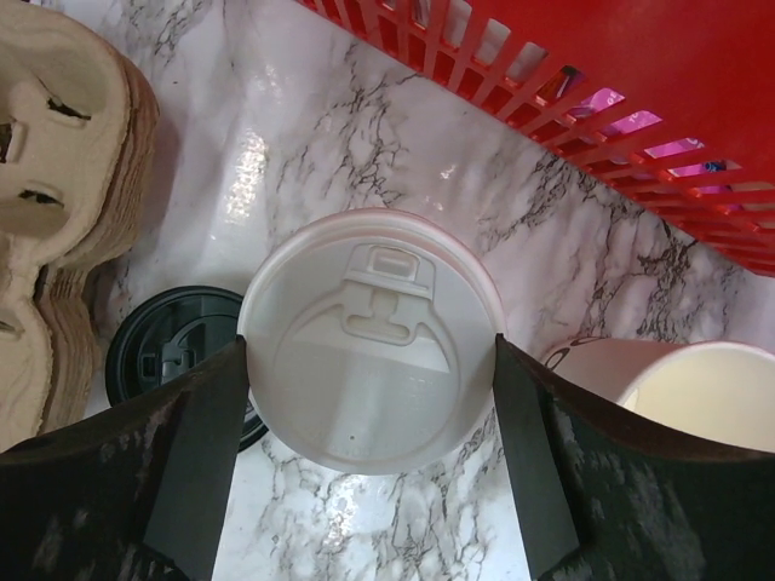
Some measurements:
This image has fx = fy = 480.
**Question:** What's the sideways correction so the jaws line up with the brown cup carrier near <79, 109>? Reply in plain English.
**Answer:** I'd say 143 millimeters left.

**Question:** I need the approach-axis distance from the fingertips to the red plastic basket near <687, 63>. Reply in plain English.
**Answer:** 44 millimeters more.

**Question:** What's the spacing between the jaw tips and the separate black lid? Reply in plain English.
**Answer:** It's 154 millimeters.

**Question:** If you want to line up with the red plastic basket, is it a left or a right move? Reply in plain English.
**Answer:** Right for the red plastic basket.

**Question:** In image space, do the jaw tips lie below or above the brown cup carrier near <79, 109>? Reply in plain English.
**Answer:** The jaw tips appear below the brown cup carrier near <79, 109> in the image.

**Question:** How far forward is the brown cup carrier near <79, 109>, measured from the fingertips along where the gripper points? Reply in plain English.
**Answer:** Still 134 millimeters.

